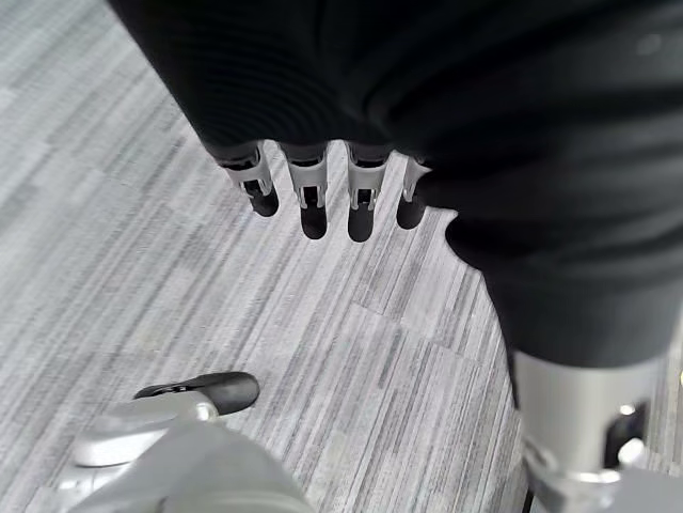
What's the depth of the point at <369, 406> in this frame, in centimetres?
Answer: It's roughly 56.9 centimetres from the lens.
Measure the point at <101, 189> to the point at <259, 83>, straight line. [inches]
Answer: It comes to 23.3 inches.
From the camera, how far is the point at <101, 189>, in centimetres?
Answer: It's roughly 52.0 centimetres from the lens.
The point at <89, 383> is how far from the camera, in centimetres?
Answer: Estimated at 47.7 centimetres.
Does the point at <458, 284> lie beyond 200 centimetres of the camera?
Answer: No
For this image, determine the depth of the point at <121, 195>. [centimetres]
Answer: Approximately 52.5 centimetres.
